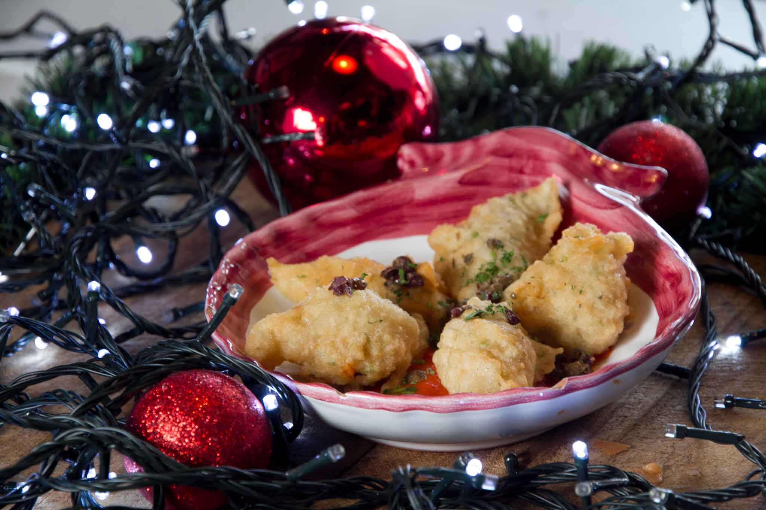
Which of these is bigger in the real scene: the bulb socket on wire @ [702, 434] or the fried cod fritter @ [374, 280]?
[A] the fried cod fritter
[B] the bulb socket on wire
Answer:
A
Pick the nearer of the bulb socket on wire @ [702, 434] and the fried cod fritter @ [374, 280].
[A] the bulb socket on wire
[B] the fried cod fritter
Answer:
A
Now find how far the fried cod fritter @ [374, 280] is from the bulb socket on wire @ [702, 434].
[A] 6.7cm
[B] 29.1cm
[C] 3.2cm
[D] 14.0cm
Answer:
D
